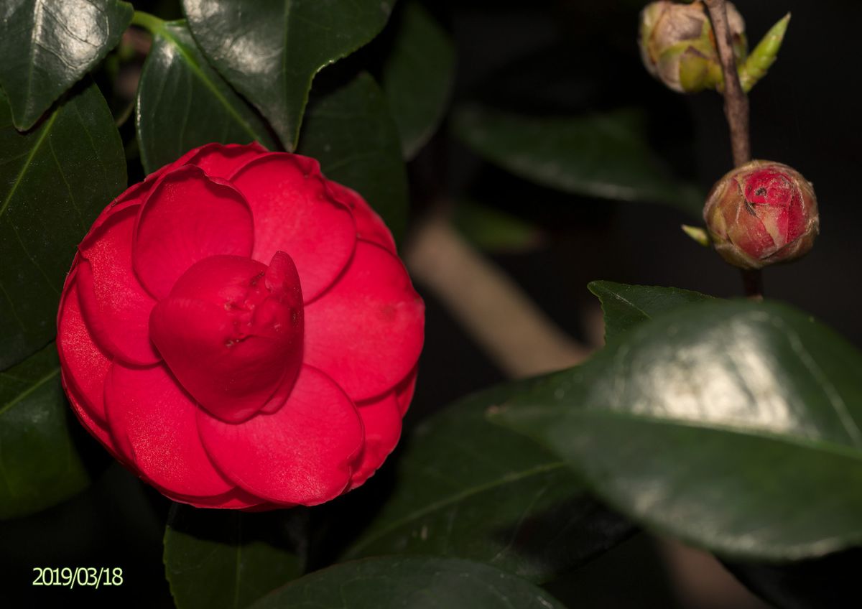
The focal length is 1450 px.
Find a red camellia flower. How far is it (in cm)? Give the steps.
Location: (241, 332)
Opposite edges: (121, 195), (367, 477)
Span in pixels = sqrt((367 - 121)^2 + (477 - 195)^2) = 374 px
True span: about 7.4 cm
Distance from the camera = focal length * true span / span in pixels = 1450 * 7.4 / 374 = 28.7 cm
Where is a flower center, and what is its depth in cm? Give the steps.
Location: (233, 334)
Opposite edges: (229, 420), (236, 257)
Span in pixels = sqrt((236 - 229)^2 + (420 - 257)^2) = 163 px
True span: about 3.2 cm
Distance from the camera = focal length * true span / span in pixels = 1450 * 3.2 / 163 = 28.5 cm
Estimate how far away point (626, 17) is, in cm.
40.5
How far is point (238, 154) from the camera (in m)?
0.29
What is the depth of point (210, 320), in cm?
27.4
